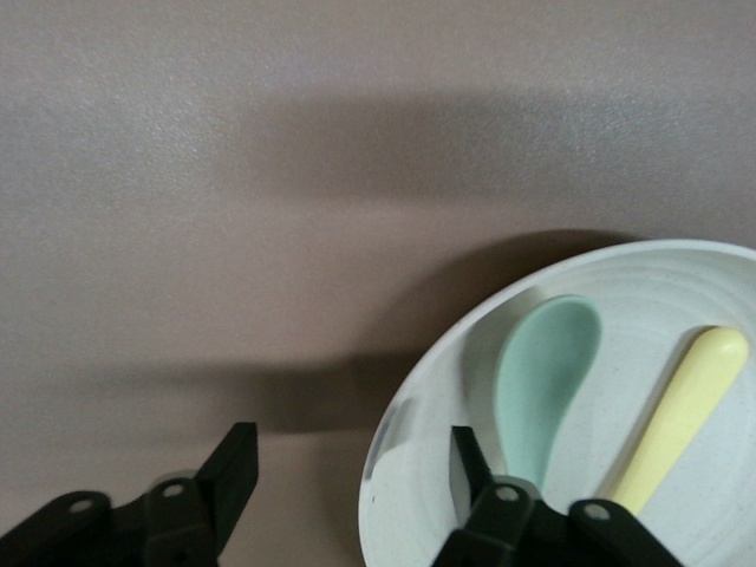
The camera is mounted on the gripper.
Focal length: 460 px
Q: lateral offset of the spoon at pixel (x=543, y=372) from the end effector's fingertips. Report lengths in meters. Return JSON. Use signs: + is right.
A: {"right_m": 0.07}
Q: how far should the hand go to the side and up or down to be in front of the plate at pixel (x=424, y=483)
Report lengths in meters. Return JSON. Count right and down as positive.
A: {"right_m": 0.03, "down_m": 0.02}
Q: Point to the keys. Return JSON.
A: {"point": null}
